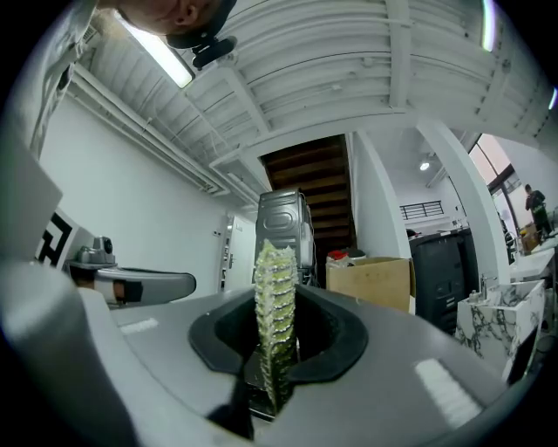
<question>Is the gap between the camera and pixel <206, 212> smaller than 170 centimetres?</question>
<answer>No.</answer>
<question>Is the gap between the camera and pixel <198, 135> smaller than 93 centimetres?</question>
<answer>No.</answer>
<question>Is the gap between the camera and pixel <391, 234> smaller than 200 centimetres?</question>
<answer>Yes.</answer>
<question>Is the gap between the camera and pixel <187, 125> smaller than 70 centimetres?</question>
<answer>No.</answer>
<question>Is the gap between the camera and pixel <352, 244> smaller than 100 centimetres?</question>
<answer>No.</answer>
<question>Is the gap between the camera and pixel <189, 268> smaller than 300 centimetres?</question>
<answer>Yes.</answer>
